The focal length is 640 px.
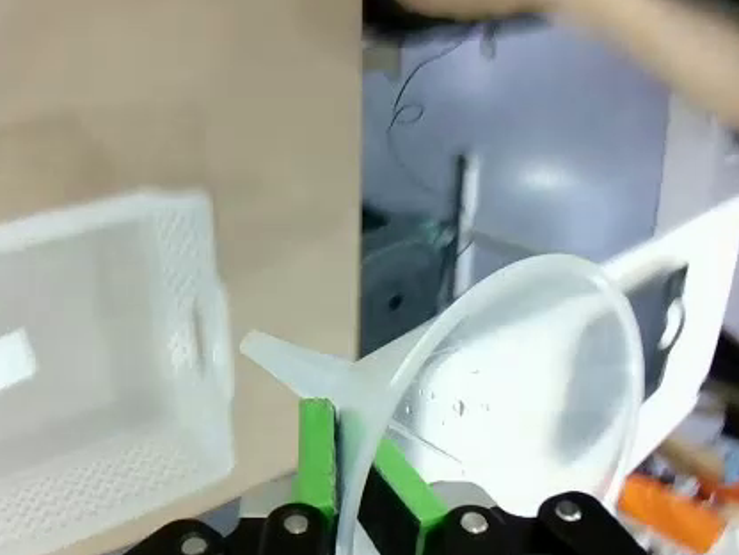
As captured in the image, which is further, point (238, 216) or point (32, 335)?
point (238, 216)

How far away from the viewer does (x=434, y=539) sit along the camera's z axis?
4.23 inches

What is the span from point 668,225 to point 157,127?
11.569 ft

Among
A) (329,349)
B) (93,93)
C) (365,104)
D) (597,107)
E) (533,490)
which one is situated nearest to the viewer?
(533,490)

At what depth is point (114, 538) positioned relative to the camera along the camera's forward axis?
1.592 feet

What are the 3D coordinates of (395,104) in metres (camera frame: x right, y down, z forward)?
(0.076, -0.484, 1.756)

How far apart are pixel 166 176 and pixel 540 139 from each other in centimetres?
206.9

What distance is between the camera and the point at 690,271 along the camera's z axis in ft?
4.204

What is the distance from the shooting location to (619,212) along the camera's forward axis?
2.909 m

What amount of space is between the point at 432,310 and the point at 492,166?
888 mm

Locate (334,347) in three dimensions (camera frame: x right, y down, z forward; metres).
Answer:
(-0.032, 0.066, 0.599)

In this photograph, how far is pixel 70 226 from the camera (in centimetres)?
35.0

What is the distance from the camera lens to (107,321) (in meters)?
0.434

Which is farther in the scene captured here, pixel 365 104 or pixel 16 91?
pixel 365 104

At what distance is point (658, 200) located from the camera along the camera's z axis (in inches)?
126.80

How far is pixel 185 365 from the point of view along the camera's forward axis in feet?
1.545

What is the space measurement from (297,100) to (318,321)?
0.198 meters
